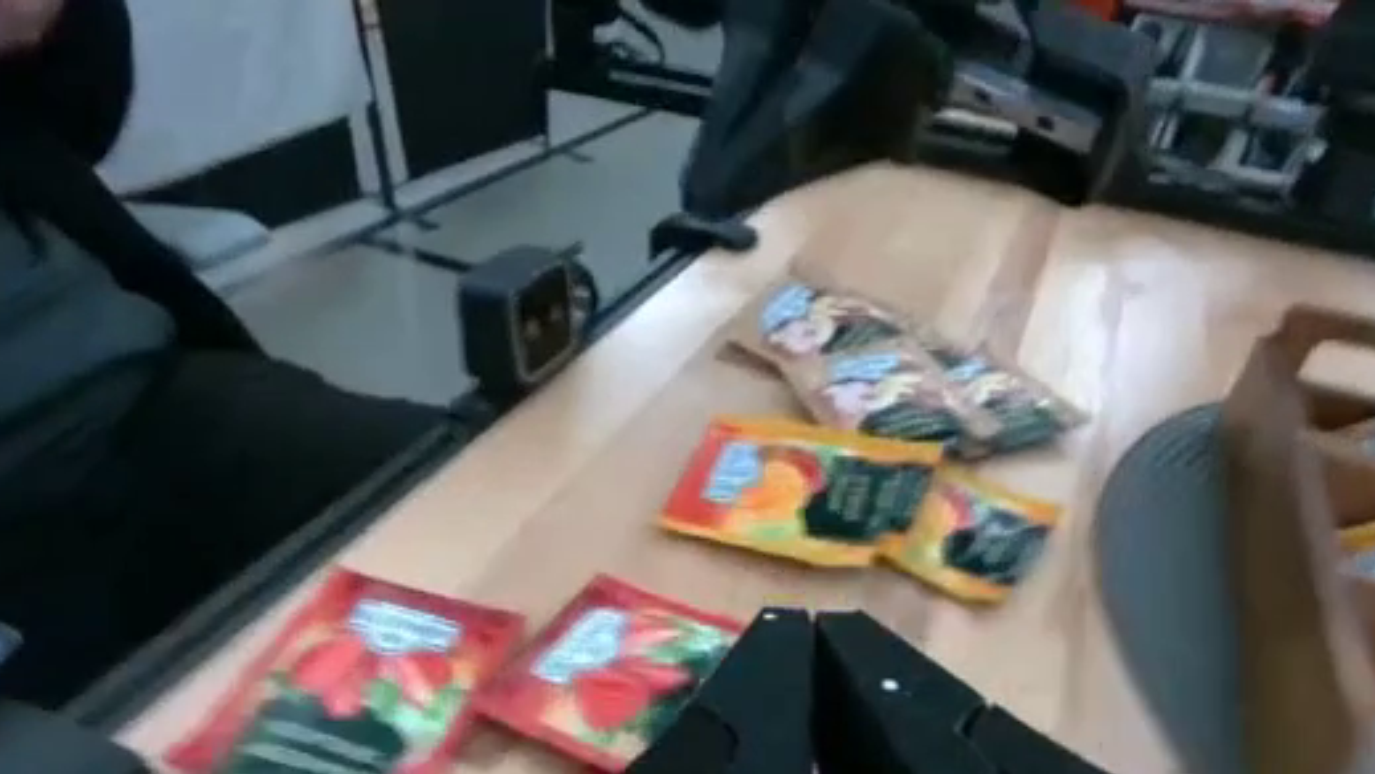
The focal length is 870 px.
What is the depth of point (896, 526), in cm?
30.1
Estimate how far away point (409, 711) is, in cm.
23.1
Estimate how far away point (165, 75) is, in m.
1.830
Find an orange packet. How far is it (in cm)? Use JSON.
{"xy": [801, 491], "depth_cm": 30.8}
